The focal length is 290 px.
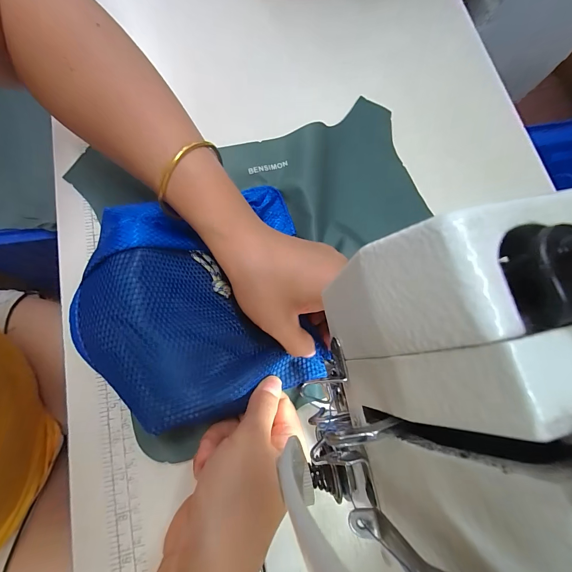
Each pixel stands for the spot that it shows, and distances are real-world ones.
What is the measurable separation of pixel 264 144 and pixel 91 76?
0.477ft

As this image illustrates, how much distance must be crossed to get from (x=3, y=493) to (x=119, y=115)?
317mm

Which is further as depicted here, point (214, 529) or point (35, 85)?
point (35, 85)

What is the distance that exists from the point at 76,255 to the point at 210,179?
149mm

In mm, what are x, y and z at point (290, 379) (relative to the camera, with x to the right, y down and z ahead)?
(4, 76, 238)

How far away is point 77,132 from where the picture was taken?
0.685 feet

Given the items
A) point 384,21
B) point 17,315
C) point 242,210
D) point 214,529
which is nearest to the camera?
point 214,529

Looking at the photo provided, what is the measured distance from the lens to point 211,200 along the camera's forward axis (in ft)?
0.630

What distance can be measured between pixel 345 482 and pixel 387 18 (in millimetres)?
573

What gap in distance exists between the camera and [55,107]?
0.643 feet

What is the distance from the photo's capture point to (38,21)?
0.544 ft

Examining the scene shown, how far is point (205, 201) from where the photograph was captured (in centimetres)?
18.9

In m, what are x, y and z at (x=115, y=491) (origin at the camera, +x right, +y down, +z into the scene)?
(-0.123, 0.149, 0.212)

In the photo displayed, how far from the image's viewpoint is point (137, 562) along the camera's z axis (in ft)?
0.669

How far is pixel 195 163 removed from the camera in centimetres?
18.9

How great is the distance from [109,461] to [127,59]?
27.6 centimetres

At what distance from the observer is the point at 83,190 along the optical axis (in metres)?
0.269

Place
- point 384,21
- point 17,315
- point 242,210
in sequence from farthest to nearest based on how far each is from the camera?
point 384,21 > point 17,315 > point 242,210

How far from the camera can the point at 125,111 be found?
18.2 cm

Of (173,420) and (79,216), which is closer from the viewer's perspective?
(173,420)

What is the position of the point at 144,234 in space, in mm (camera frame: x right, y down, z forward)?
(-104, -38, 216)

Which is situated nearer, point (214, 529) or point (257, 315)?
point (214, 529)

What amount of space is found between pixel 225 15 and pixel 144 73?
38.6 cm
